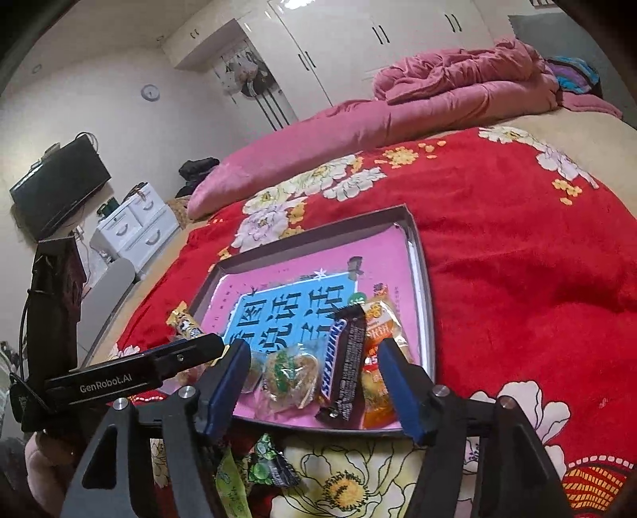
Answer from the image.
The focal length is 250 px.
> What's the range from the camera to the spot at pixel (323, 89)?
1.947 meters.
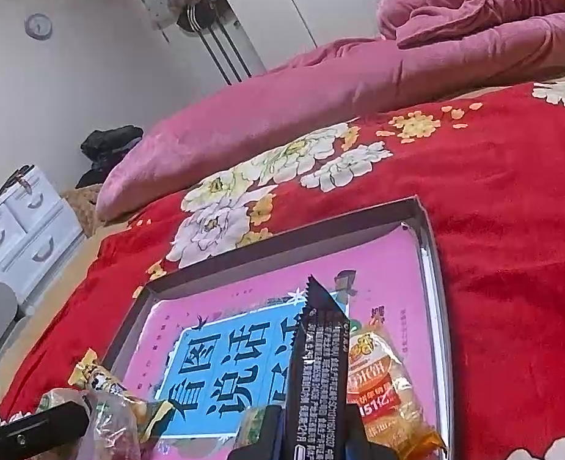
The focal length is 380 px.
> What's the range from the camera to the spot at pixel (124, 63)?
2.708 meters.
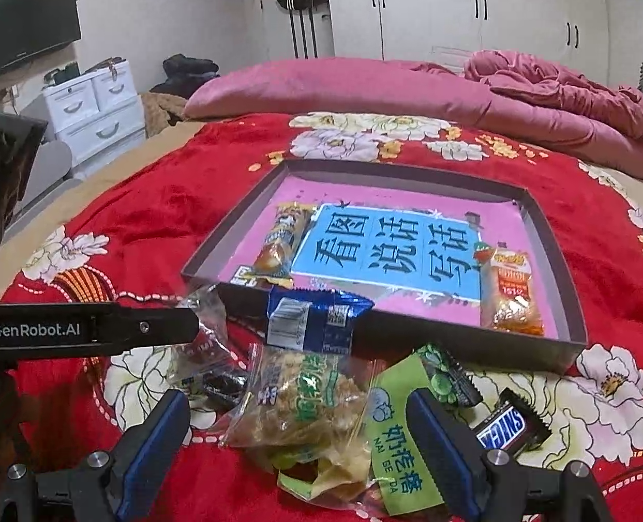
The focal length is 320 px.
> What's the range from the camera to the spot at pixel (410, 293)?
0.236 meters.
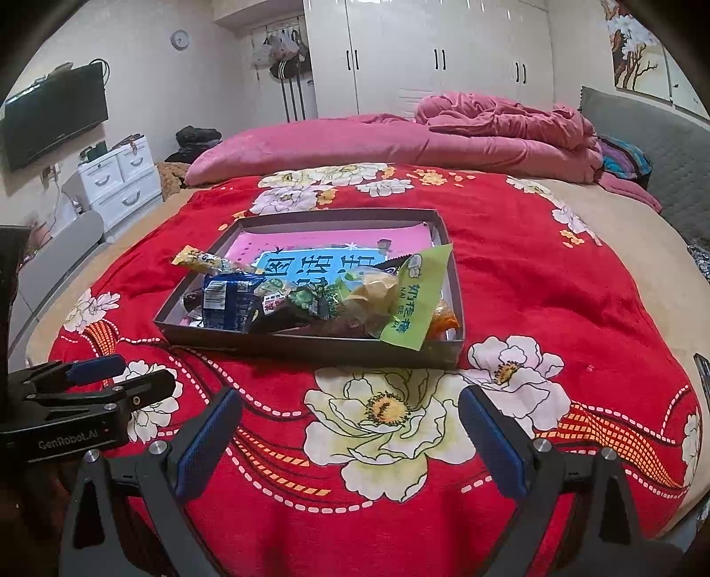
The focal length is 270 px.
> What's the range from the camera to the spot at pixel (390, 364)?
0.210 meters.
